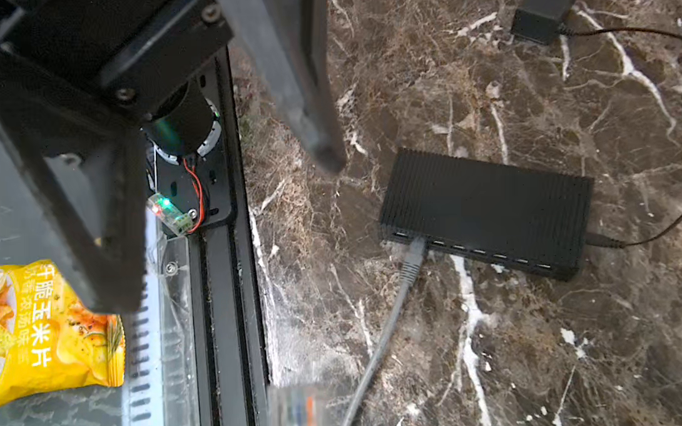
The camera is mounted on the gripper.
Input: How far off is the spot at pixel (565, 204) from whoever took this picture?
Output: Approximately 31.3 centimeters.
Input: Next, the distance between the spot at pixel (565, 204) and the spot at pixel (193, 159).
Output: Approximately 31.2 centimeters.
Input: What is the depth value of the spot at pixel (354, 141)?
Output: Approximately 39.5 centimeters.
